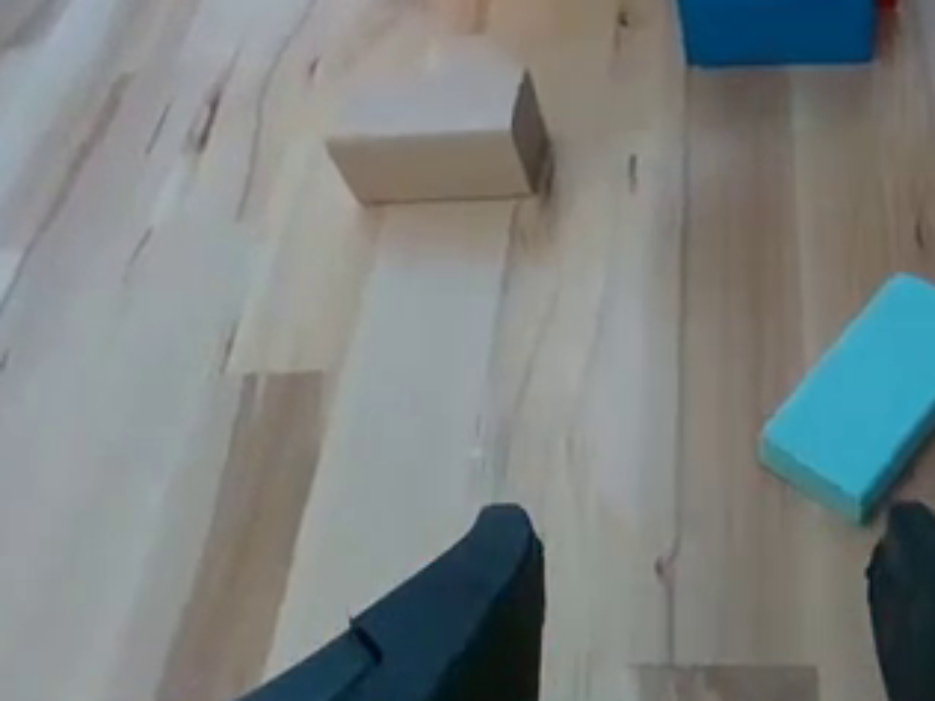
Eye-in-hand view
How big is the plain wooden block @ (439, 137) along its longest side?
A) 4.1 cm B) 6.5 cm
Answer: B
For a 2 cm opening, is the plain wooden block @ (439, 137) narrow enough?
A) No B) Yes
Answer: A
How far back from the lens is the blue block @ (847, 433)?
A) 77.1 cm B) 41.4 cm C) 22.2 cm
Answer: C
